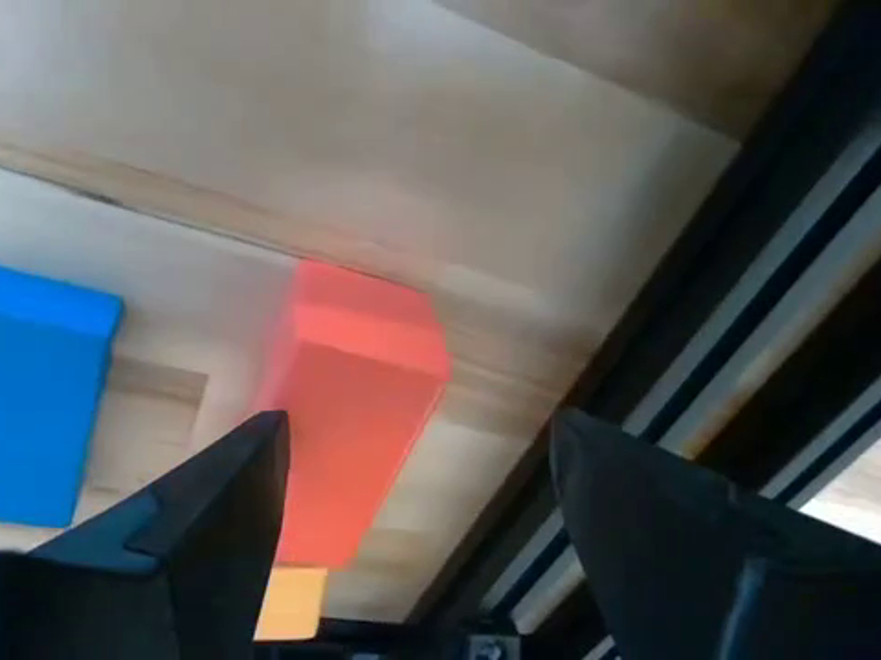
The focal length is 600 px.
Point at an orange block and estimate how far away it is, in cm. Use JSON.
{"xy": [360, 367], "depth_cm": 10.7}
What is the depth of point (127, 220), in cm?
11.2
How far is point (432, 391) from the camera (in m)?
0.111
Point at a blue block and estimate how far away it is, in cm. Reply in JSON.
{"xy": [24, 327], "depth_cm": 10.8}
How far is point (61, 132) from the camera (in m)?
0.101
